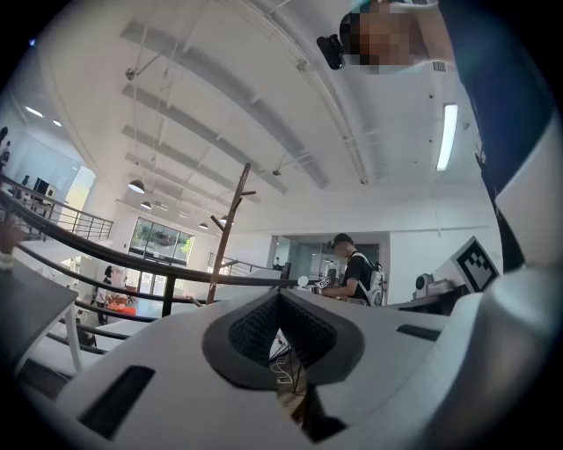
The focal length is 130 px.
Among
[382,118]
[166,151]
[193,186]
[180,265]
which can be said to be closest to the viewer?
[382,118]

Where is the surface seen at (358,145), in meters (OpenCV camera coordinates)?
(1.445, -1.478, 2.021)

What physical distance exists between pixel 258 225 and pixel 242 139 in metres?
2.989

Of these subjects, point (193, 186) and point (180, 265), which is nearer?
point (193, 186)

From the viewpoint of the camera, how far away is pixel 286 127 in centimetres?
227.0

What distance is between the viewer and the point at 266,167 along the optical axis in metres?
3.694

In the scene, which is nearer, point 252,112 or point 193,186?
point 252,112

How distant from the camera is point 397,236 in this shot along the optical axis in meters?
2.216

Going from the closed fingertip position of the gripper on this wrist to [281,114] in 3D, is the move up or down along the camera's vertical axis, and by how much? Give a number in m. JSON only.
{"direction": "up", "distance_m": 2.094}

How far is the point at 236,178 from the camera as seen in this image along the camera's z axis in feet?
14.029

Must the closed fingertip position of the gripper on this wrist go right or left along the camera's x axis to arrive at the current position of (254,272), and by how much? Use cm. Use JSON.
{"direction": "left", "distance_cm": 62.2}

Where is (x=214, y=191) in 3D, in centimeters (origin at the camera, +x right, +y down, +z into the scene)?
(-262.9, -136.7, 489.0)

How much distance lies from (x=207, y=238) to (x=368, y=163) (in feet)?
23.358

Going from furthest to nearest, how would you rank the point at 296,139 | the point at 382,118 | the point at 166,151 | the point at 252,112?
the point at 166,151, the point at 296,139, the point at 252,112, the point at 382,118

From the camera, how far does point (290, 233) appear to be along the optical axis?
13.114 ft

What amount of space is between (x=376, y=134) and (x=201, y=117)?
3.569m

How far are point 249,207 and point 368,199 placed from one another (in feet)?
14.525

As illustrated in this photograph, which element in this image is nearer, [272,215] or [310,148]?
[310,148]

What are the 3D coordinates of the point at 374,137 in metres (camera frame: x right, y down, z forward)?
(1.664, -1.556, 1.796)

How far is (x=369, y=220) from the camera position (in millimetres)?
2686

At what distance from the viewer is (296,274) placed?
479.0cm

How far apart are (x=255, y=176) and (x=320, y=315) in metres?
4.273

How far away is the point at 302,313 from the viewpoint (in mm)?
73

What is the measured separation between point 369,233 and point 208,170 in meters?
5.068

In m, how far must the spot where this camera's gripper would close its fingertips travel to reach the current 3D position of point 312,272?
4.965

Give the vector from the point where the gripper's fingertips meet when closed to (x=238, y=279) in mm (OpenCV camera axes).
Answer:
(-376, 428, 997)

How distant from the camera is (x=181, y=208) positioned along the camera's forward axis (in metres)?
5.596
